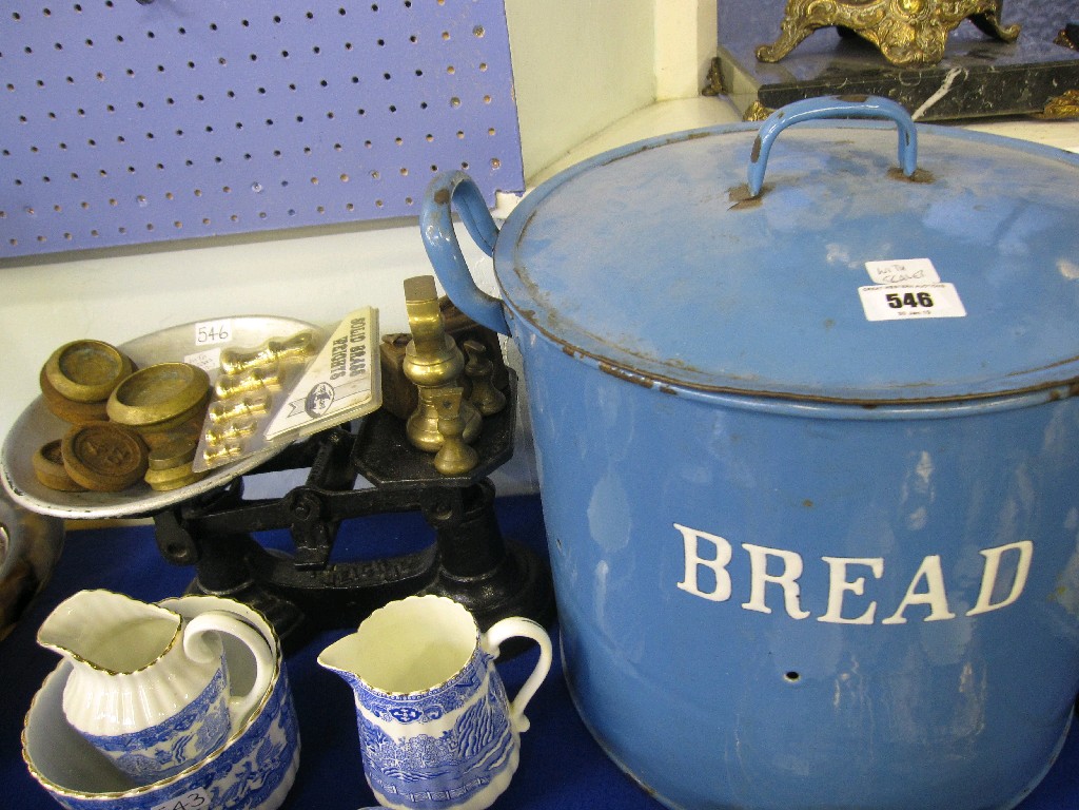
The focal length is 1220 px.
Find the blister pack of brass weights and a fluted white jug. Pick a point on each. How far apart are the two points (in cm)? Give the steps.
Blister pack of brass weights: pixel (290, 389), depth: about 71.7 cm
Fluted white jug: pixel (150, 679), depth: about 65.7 cm
Difference in the image plane: about 16.9 cm
Depth difference = 71.7 - 65.7 = 6.0 cm
Total distance = sqrt(difference in the image plane^2 + depth difference^2) = sqrt(16.9^2 + 6.0^2) = 17.9 cm
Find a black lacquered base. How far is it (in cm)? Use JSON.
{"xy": [380, 569], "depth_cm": 82.4}
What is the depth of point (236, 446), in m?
0.689
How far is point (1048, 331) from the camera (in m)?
0.516
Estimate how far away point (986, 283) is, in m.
0.540
